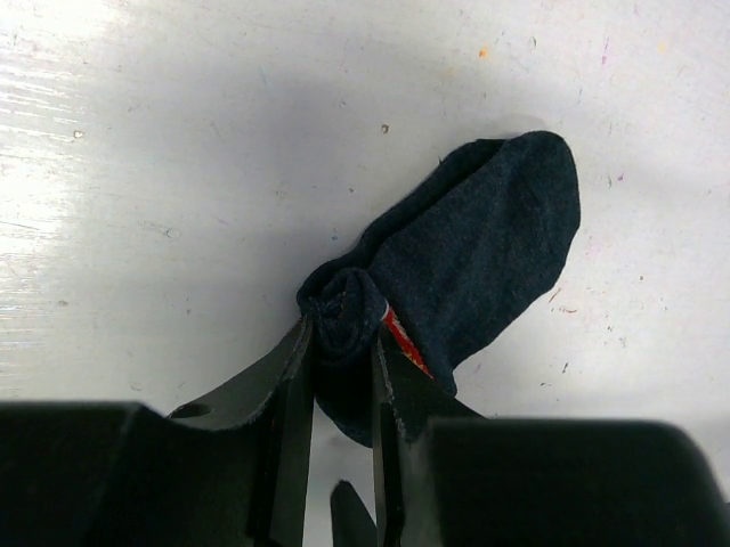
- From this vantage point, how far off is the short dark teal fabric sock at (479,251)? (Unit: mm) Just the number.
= 183
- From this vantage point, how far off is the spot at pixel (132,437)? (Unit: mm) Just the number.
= 33
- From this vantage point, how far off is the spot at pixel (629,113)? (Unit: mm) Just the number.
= 188
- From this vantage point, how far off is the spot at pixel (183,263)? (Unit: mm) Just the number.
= 138
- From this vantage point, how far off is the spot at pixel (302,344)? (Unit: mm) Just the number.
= 120
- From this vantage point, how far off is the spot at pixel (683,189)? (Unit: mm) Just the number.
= 224
